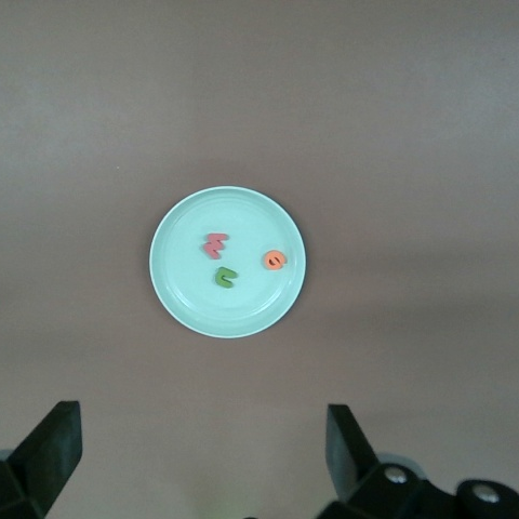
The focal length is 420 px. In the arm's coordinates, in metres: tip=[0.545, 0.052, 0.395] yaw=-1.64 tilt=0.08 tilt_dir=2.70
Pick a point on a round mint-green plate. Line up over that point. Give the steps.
Round mint-green plate: at (243, 308)
Where the gripper would land: (232, 250)
Error right in the image ~ 0.014 m
Error up in the image ~ -0.081 m
Image right, in the arm's axes = (cos(yaw), sin(yaw)) = (cos(-1.64), sin(-1.64)) = (-0.069, -0.998)
Image up, in the arm's axes = (-sin(yaw), cos(yaw)) = (0.998, -0.069)
Move = error right * image right + error up * image up = 0.014 * (-0.069, -0.998) + (-0.081) * (0.998, -0.069) = (-0.082, -0.008) m
Goal = tip + move = (0.545, 0.052) + (-0.082, -0.008) = (0.463, 0.044) m
Length of the move = sqrt((-0.082)**2 + (-0.008)**2) = 0.082 m
Lined up to begin with (within 0.02 m)? 0.082 >= 0.02, so no
